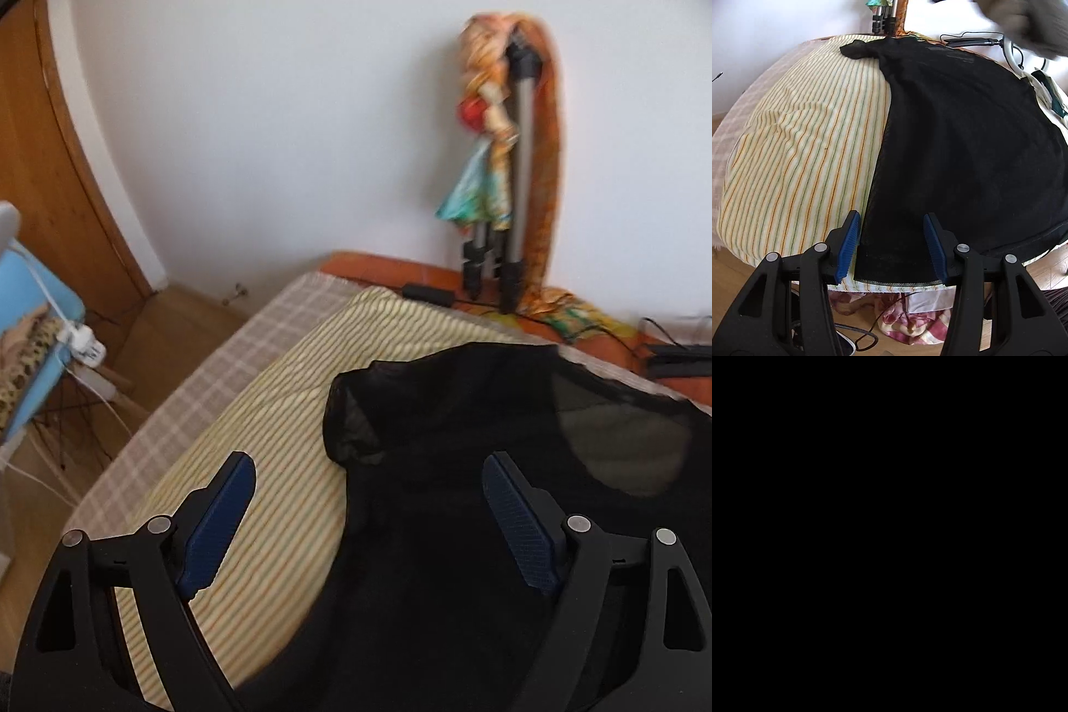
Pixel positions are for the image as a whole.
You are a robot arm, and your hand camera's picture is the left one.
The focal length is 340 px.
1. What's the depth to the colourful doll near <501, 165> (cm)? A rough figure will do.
25
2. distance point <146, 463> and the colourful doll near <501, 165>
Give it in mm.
499
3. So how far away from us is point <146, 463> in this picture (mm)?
341
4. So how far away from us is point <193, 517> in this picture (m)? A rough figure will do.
0.07
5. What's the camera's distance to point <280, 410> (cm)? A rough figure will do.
34
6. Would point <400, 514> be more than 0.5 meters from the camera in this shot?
no
